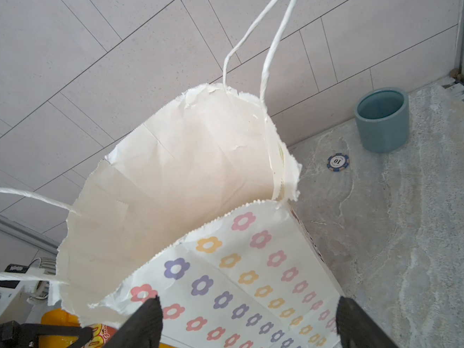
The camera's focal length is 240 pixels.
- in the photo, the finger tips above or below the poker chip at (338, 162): Below
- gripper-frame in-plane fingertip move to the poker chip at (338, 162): Right 17.3cm, then down 8.8cm
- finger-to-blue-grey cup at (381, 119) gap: 35.6cm
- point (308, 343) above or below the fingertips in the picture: Below
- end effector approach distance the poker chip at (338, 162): 33.9cm
